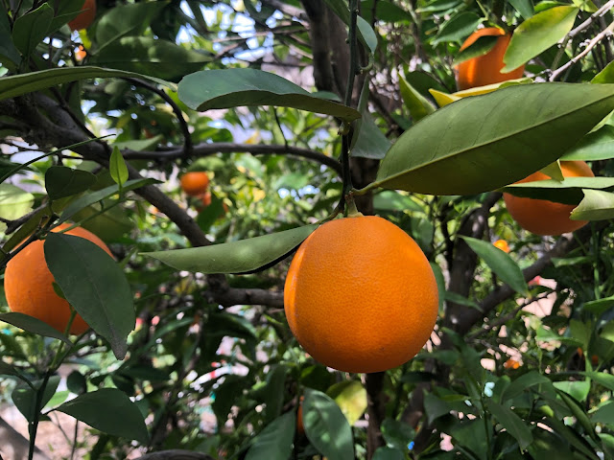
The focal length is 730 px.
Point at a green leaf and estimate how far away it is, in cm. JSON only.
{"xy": [253, 92], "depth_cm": 31.4}
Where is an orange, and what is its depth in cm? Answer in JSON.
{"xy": [361, 294], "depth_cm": 36.6}
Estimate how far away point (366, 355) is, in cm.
36.7
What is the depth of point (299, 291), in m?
0.38
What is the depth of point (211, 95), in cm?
30.8
